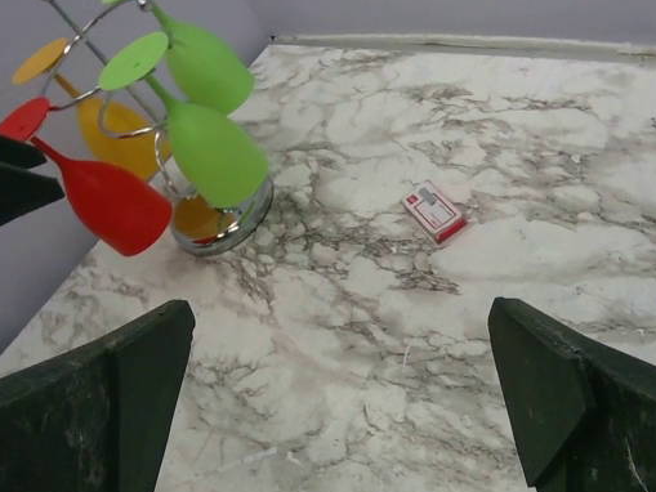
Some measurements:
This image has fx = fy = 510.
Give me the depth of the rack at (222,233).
Around 63.2 centimetres.
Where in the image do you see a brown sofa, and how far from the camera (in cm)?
The camera can't see the brown sofa from here.
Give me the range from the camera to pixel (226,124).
It's 52.1 centimetres away.
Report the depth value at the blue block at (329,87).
I don't see a blue block.
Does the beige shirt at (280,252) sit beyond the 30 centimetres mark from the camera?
I'd need a view that shows the beige shirt, and this one doesn't.
